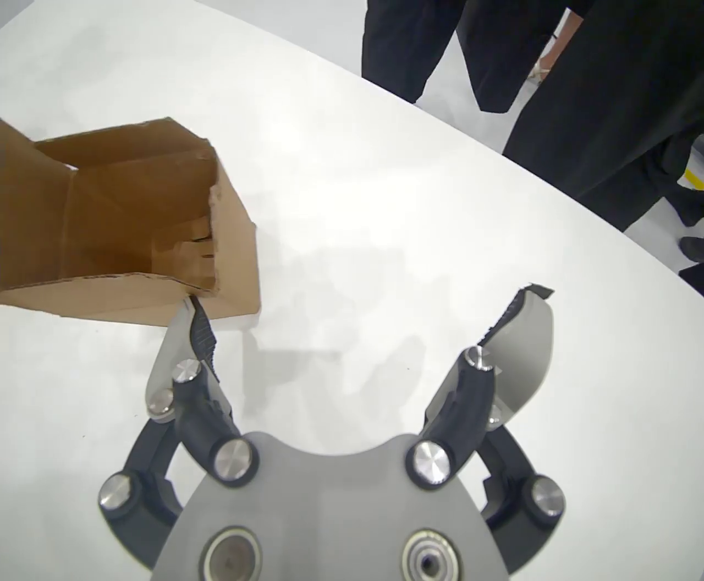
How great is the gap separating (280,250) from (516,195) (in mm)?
246

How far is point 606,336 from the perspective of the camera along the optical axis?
238mm

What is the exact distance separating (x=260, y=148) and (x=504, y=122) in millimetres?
1322

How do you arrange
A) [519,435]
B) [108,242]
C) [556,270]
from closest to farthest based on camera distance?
[108,242], [519,435], [556,270]

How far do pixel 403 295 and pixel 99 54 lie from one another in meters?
0.41

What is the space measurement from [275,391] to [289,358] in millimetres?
26

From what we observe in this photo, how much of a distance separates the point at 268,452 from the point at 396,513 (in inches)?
1.21

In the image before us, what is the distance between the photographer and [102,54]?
0.25 m

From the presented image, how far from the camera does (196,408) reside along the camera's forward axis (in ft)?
0.23

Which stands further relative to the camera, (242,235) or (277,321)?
(277,321)

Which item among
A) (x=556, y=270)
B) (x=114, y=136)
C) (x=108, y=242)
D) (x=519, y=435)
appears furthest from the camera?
(x=556, y=270)

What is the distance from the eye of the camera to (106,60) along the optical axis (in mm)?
248

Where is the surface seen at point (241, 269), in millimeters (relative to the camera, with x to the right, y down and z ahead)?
(-69, -4, 171)

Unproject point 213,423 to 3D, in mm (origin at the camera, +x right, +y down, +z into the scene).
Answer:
(-36, 40, 68)

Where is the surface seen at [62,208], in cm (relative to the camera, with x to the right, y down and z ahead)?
(-16.3, -3.7, 13.7)

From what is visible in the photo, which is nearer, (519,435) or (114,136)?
(114,136)

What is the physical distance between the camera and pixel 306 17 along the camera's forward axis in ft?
3.71

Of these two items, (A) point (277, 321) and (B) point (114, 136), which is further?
(A) point (277, 321)

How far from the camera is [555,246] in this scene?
10.14 inches

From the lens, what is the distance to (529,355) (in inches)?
2.98

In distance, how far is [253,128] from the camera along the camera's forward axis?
0.25 metres

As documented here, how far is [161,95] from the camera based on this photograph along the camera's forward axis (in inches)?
9.76

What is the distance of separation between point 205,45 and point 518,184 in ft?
1.22
